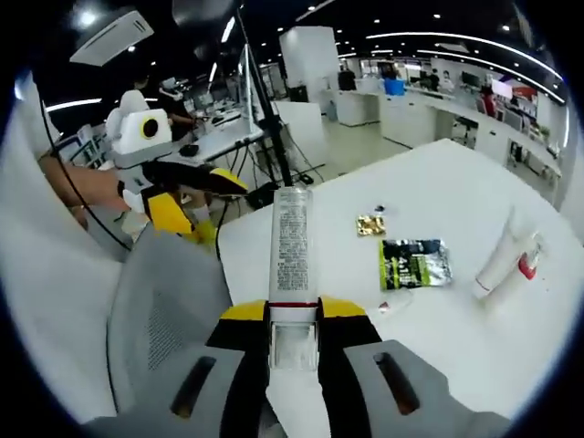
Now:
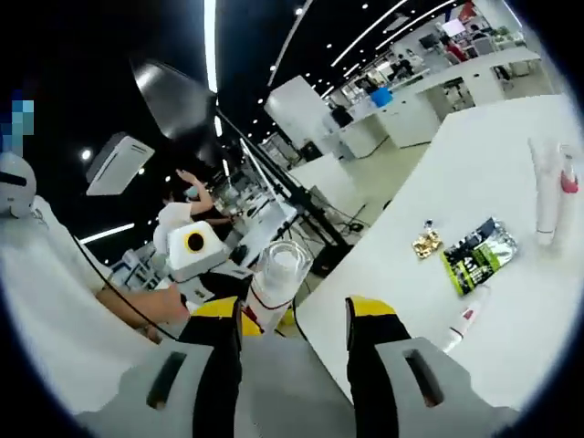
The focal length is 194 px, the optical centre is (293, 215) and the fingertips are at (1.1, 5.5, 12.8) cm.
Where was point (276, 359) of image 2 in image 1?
[182, 265]
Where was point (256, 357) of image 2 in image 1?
[166, 254]
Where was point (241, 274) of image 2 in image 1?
[191, 163]
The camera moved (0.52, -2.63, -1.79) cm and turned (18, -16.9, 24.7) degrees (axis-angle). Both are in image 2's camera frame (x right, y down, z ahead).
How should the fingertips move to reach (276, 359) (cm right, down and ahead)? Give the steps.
Match in image 1: (182, 265)
Lens distortion: too large to triangulate
Estimated depth ≈ 28.5 cm
Right of the camera ≈ -3.2 cm
Down from the camera ≈ 26.9 cm
From the fingertips = (right, down, depth) - fingertips = (-3.2, 26.9, 28.5) - (1.1, 5.5, 12.8) = (-4.3, 21.4, 15.7) cm
Between the fingers? no
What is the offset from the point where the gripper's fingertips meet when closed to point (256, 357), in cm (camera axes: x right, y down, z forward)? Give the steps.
Match in image 1: (166, 254)
Lens distortion: too large to triangulate
Estimated depth ≈ 27.5 cm
Right of the camera ≈ -6.6 cm
Down from the camera ≈ 25.6 cm
From the fingertips = (right, down, depth) - fingertips = (-6.6, 25.6, 27.5) - (1.1, 5.5, 12.8) = (-7.7, 20.1, 14.7) cm
Between the fingers? no
